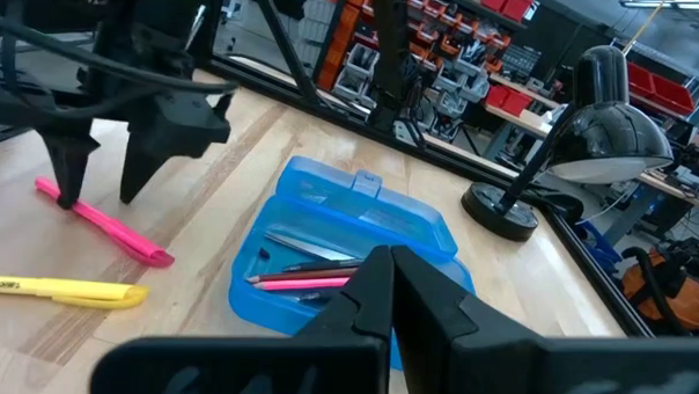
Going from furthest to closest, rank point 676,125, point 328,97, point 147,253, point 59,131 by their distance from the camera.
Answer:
point 676,125 → point 328,97 → point 147,253 → point 59,131

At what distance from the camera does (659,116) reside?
3.457 m

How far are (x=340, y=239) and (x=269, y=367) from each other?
357 mm

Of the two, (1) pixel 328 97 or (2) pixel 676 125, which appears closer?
(1) pixel 328 97

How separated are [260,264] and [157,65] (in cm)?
17.7

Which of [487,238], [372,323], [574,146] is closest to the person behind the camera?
[372,323]

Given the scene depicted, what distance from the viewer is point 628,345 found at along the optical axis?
0.033 metres

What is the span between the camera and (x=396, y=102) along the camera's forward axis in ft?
2.273

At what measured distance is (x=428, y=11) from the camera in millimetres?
2021

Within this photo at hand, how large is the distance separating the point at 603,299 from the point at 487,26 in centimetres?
186.5

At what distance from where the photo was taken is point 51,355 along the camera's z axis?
0.212 meters

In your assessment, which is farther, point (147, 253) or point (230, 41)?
point (230, 41)

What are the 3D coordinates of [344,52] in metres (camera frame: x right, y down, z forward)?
(-0.032, -0.916, 2.377)

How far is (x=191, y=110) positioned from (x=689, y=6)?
216.87 inches

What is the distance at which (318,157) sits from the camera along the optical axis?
557mm

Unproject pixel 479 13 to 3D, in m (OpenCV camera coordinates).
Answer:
(0.690, -0.970, 1.961)

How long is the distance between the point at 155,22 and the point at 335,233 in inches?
9.36

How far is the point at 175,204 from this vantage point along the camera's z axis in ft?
1.162

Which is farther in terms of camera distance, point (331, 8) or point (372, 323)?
point (331, 8)

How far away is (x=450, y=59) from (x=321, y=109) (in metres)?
1.654

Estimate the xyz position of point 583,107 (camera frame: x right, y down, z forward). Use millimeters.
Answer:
(281, -107, 443)

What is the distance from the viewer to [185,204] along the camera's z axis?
360 mm

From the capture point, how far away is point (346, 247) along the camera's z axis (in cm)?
39.1
